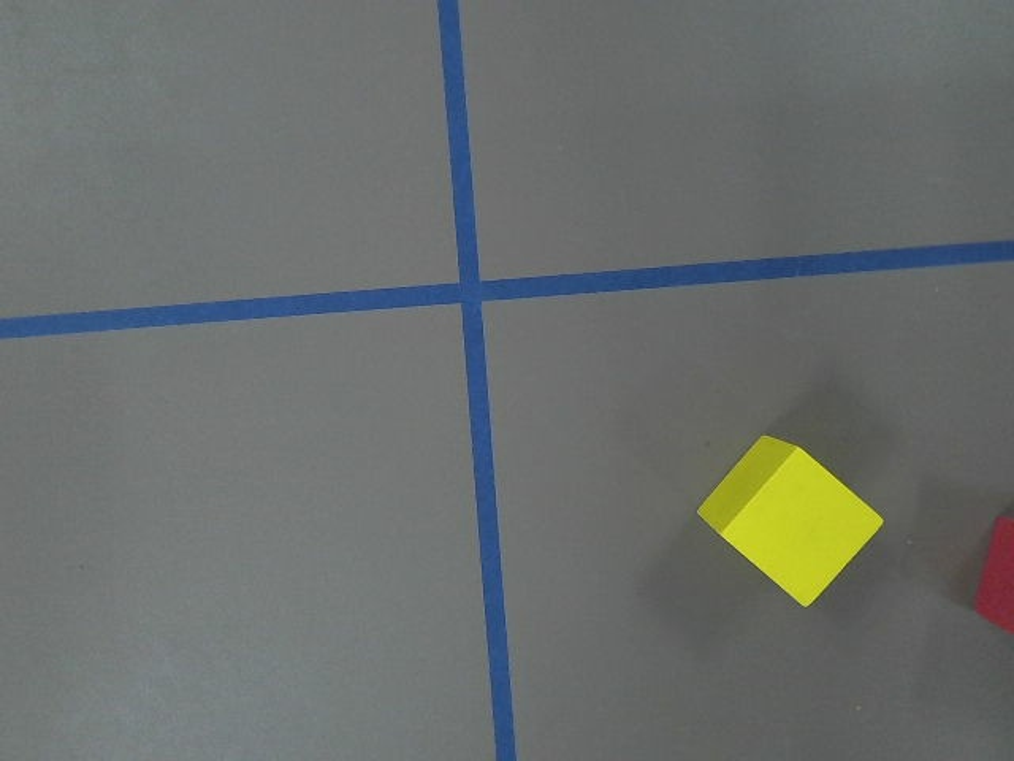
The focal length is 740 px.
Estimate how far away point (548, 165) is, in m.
0.361
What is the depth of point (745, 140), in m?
0.358
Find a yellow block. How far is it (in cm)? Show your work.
Location: (791, 522)
Endpoints: (733, 468), (846, 565)
Span in pixels = √((846 − 733)² + (565 − 468)²) = 149 px
Real span ≈ 6.5 cm
Distance from the camera = focal length × real span ÷ span in pixels = 740 × 6.5 ÷ 149 = 32.3 cm
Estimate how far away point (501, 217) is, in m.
0.362
